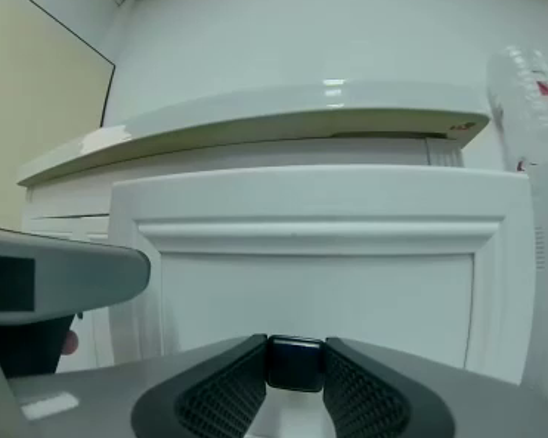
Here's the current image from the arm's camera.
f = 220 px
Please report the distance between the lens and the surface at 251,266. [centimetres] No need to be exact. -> 13 centimetres.
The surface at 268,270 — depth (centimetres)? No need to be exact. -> 13 centimetres.
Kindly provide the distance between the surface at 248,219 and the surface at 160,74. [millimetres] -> 1339 millimetres.
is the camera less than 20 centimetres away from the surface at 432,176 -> Yes.
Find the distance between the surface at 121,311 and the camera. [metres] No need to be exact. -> 0.14 metres.
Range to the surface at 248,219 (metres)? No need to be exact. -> 0.13 metres.
